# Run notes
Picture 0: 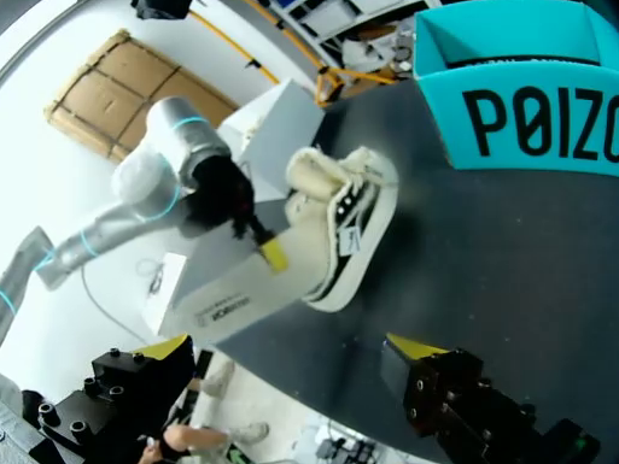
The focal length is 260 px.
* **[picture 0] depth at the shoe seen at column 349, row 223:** 12.4 inches
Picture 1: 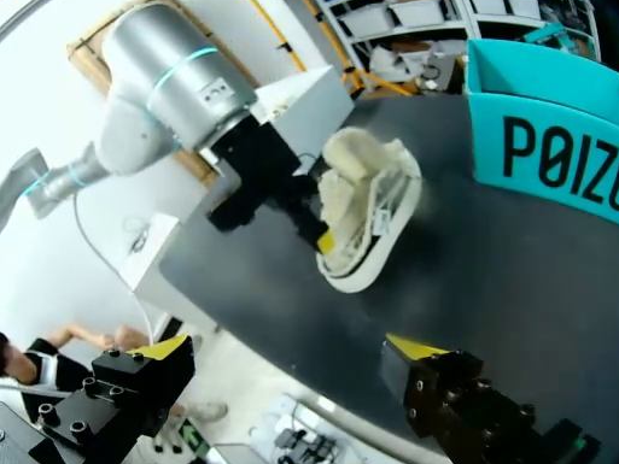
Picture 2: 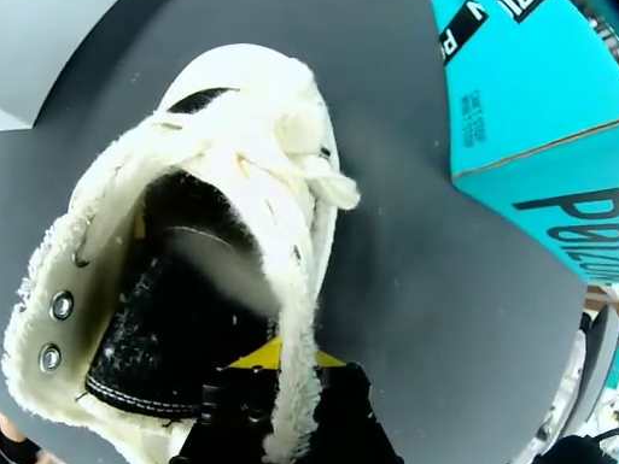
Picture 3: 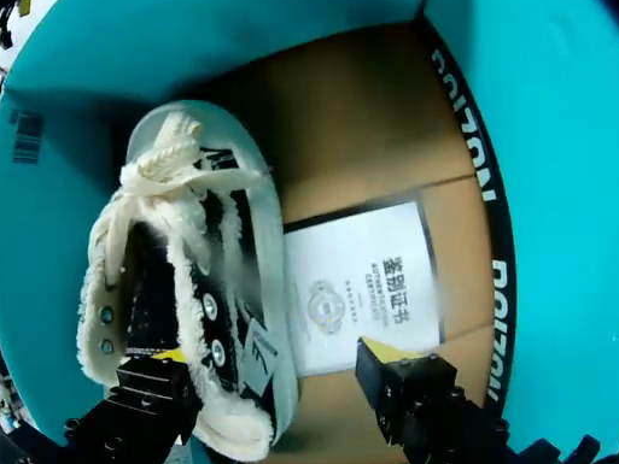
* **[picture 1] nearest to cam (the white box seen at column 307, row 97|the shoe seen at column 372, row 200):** the shoe
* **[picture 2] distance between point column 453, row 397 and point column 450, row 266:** 4.7 inches
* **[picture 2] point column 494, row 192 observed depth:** 5.9 inches
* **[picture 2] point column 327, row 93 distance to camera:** 6.1 inches
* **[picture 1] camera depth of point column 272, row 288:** 16.2 inches
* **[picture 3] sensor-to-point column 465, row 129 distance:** 5.6 inches
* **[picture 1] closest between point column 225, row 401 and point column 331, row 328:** point column 331, row 328
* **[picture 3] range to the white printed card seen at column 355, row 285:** 6.6 inches
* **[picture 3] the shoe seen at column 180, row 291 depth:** 3.3 inches
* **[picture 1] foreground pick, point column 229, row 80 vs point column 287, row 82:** point column 229, row 80
